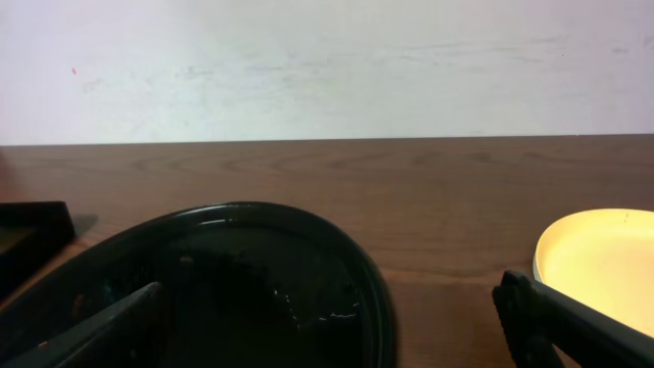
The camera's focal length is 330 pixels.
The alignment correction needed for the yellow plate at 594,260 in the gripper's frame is 10.0 inches right and 4.9 inches down.
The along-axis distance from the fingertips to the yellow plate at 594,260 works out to 7.2 inches.
